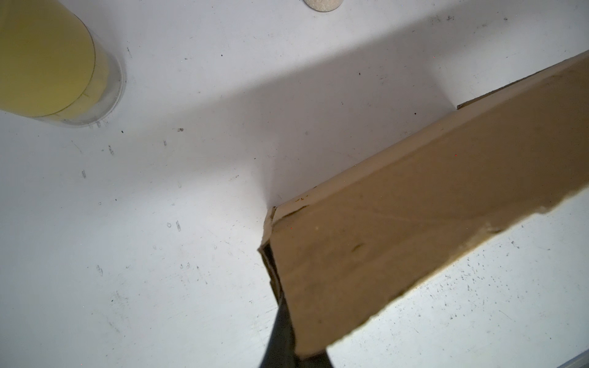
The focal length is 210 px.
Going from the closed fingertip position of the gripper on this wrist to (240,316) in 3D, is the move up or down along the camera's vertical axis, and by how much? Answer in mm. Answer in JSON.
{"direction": "down", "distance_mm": 103}

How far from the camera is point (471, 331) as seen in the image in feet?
0.87

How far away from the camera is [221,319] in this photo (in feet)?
0.81

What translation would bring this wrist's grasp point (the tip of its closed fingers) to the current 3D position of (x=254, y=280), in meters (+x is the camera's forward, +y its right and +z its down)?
(0.158, -0.047, 0.064)

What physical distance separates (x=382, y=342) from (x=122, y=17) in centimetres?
50.2

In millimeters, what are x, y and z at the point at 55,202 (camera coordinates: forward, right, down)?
(242, -279, 25)

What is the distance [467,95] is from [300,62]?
0.23m

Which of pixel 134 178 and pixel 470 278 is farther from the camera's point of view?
pixel 470 278

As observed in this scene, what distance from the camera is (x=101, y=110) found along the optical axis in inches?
9.43

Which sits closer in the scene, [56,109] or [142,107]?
[56,109]

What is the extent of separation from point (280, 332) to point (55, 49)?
0.27 meters

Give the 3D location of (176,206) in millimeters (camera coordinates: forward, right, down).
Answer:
(251, -142, 31)

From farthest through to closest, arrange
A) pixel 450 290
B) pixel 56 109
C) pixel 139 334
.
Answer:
pixel 450 290 > pixel 139 334 > pixel 56 109

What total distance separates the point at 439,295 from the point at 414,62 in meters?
0.29

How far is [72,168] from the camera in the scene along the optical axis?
0.25 m

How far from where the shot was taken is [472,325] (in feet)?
0.88

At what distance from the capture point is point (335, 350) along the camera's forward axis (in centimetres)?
25.3

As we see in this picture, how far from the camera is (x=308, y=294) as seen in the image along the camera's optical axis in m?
0.08

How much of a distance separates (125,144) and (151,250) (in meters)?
0.12

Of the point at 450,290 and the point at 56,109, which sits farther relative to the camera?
the point at 450,290

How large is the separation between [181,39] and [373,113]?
0.864 ft

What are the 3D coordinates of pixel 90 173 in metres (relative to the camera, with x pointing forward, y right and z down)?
(0.247, -0.242, -0.007)

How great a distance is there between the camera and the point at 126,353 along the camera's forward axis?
9.37 inches

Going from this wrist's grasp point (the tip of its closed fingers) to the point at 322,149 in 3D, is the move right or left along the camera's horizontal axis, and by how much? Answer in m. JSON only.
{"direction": "right", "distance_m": 0.038}

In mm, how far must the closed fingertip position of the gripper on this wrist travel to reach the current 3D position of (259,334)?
202

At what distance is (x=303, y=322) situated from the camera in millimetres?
72

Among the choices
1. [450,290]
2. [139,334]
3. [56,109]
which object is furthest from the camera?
[450,290]
